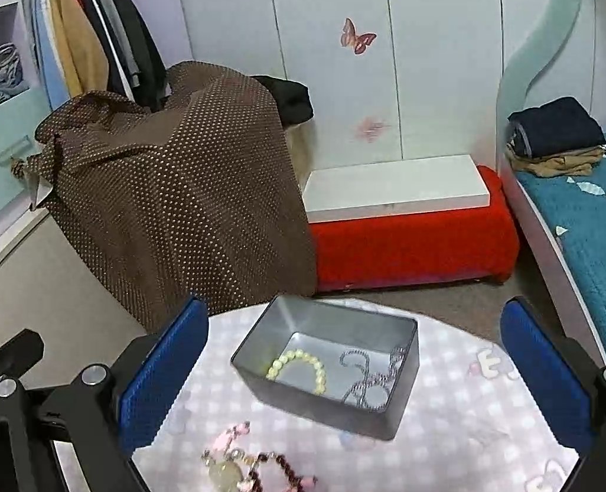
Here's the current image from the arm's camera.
- Work out how far the point at (85, 145) is from the camera's viewpoint. Give it in centimeters. Tell me briefly.
- I'd estimate 73.9 cm.
- Depth to the point at (105, 99), please. Give it in centimeters. Tell me briefly.
- The camera is 92.3 cm from the point at (105, 99).
- Give me the range from the camera to the point at (314, 78). Give it in centimeters. Tell me briefly.
- Its depth is about 122.0 cm.
- Of the point at (304, 136) and the point at (460, 359), which is a longer way from the camera? Tell me briefly.
- Looks like the point at (304, 136).
- Pick the farther one: the point at (315, 156) or the point at (456, 195). Tell me briefly.
- The point at (315, 156) is the farther one.
